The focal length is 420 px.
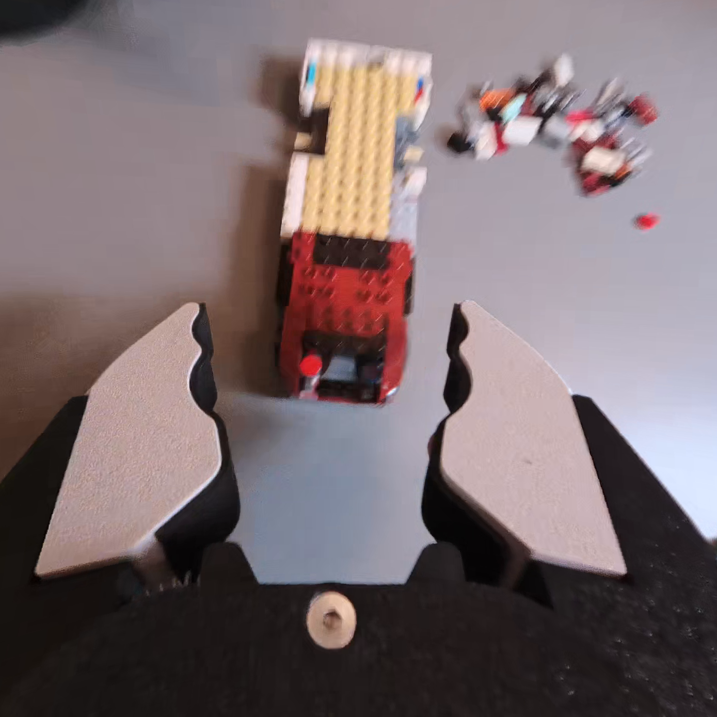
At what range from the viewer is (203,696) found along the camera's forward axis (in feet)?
0.15

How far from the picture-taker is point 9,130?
19.4 cm

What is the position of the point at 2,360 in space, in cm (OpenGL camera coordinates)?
(-16.1, 0.0, -17.8)

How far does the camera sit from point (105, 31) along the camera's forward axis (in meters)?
0.21

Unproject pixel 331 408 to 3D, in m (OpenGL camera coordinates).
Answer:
(-0.014, -0.021, -0.192)

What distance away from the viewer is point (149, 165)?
20.0cm

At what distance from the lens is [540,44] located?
240 mm

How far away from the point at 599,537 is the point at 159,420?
0.255ft

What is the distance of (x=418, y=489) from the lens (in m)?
0.19

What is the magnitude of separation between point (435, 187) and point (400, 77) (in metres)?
0.06

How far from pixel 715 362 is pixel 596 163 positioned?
115 mm

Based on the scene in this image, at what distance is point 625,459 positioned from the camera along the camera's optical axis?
79 millimetres

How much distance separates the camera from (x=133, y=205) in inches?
7.73

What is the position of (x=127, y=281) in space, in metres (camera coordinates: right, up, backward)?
(-0.112, 0.038, -0.190)

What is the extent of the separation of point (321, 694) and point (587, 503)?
4.9 cm

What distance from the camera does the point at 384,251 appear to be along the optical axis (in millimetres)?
180
